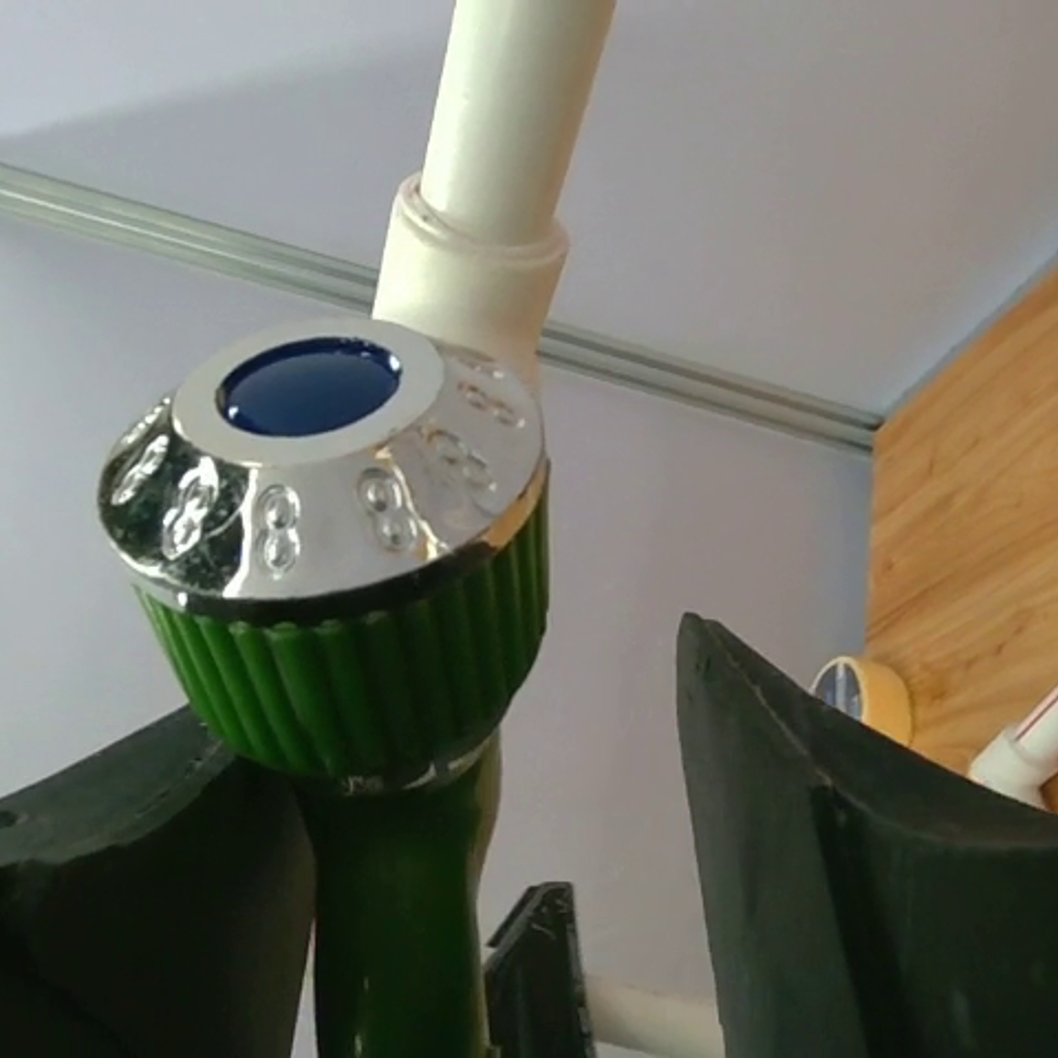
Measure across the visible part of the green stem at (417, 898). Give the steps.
Physical size ~ 1.8 cm
Edges: (318, 898), (474, 898)
Apparent size = 474 - 318 = 156 px
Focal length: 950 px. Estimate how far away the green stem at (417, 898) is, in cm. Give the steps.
Depth = focal length * physical size / apparent size = 950 * 1.8 / 156 = 11.0 cm
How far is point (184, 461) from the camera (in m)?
0.081
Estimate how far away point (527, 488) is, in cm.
8.5
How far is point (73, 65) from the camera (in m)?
0.735
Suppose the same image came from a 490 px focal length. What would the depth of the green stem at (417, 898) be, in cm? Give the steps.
Depth = focal length * physical size / apparent size = 490 * 1.8 / 156 = 5.7 cm
